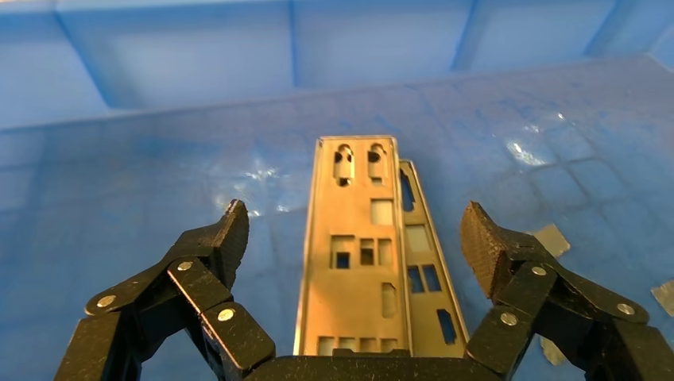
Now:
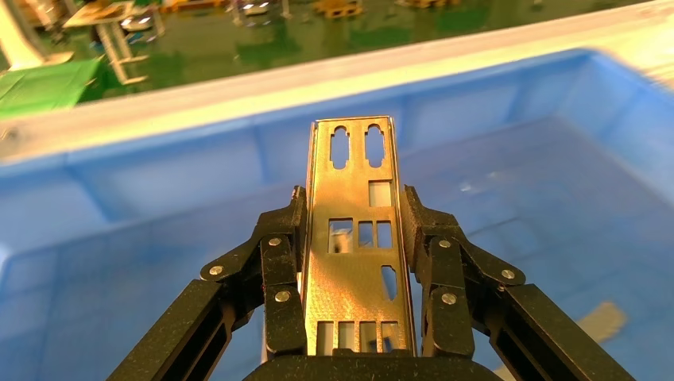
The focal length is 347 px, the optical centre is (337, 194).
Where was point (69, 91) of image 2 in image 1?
hidden
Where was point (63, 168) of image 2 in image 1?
[55, 22]
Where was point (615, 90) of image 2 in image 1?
out of view
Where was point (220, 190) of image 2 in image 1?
[240, 87]
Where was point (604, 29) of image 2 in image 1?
out of view
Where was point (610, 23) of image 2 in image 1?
out of view
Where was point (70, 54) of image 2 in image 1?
out of view
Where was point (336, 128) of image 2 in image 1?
moved
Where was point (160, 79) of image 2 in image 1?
hidden
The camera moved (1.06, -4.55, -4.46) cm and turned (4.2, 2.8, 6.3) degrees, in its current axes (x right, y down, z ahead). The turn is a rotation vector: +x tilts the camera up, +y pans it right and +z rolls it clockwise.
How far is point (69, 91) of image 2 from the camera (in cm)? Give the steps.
In image 1: hidden, so can't triangulate
Estimated depth ≈ 174.5 cm
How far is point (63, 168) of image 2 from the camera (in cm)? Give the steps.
In image 1: (55, 22)
Lens distortion: small
Without the rotation = (55, 22) rotated by (-4.2, -2.8, -6.3) degrees = (19, 79)
Parallax in y = 79 - 168 = -89 px
Pixels from centre = 79 - 194 = -115 px
Depth = (focal length · move down - pixels from centre · move ahead) / parallax = (347 · (-4.55) - (-115) · (-4.46)) / (-89) = (-1578.85 - 512.9) / (-89) = -2091.75 / (-89) = 23.5 cm
